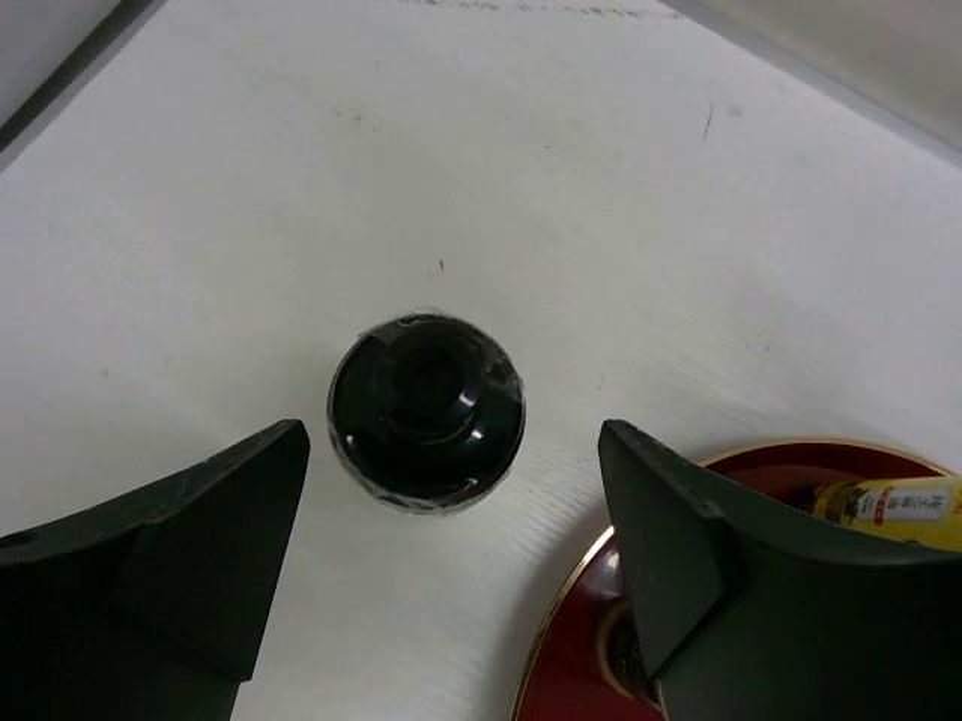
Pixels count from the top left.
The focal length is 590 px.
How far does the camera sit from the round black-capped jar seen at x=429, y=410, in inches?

5.2

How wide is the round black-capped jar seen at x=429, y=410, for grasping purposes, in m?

0.057

